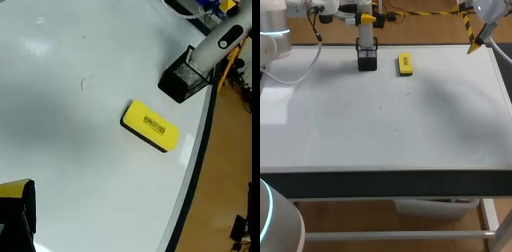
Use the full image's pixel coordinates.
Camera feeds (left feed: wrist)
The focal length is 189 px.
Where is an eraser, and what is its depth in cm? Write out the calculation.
Location: (155, 125)
Endpoints: (125, 109), (177, 145)
Size in the image = √((177 - 125)² + (145 - 109)²) = 63 px
True size ≈ 11.6 cm
Distance = focal length · true size / size in the image = 189 · 11.6 / 63 = 34.8 cm
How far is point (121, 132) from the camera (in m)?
0.328
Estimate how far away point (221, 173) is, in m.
1.523
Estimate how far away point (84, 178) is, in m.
0.259
